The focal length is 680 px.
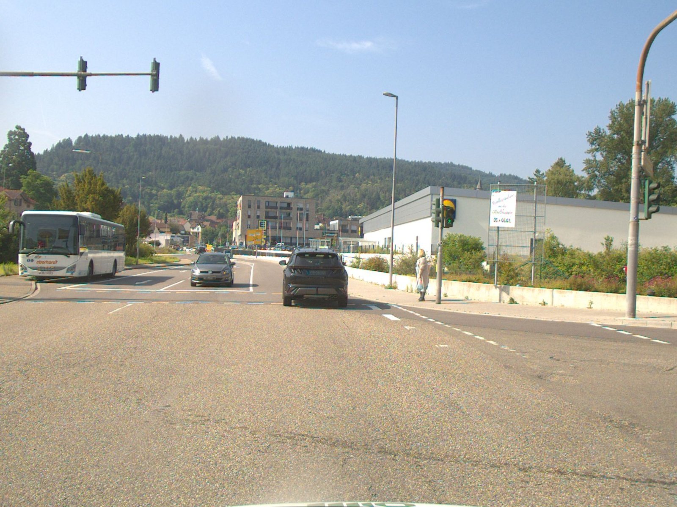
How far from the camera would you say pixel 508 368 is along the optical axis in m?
9.63

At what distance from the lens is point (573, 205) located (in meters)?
72.4

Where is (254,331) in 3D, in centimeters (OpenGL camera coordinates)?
(-165, -145, -1332)

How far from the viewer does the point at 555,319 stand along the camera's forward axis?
16618mm

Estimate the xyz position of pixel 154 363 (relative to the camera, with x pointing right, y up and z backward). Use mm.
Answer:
(-2504, -1425, -9255)

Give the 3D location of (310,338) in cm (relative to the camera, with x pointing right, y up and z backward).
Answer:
(-51, -148, -1239)

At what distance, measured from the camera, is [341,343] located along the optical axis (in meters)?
11.6

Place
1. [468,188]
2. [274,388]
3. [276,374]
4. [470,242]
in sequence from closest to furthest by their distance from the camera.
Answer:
[274,388] → [276,374] → [470,242] → [468,188]

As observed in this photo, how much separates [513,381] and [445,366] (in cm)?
118

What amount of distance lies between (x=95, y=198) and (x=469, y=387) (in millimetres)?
54007

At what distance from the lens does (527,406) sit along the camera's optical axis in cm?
725

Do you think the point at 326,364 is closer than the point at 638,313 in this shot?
Yes

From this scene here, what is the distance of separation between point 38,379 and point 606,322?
485 inches

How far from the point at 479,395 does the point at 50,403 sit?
4550 millimetres

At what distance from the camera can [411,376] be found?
883cm

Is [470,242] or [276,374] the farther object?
[470,242]

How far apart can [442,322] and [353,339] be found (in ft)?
13.4

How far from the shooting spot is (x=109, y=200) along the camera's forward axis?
5814cm

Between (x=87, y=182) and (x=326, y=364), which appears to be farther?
(x=87, y=182)

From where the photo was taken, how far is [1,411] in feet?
21.0

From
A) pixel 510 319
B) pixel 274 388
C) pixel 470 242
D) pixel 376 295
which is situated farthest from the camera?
pixel 470 242

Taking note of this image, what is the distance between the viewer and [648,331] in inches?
550

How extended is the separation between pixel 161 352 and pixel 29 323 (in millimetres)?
5226
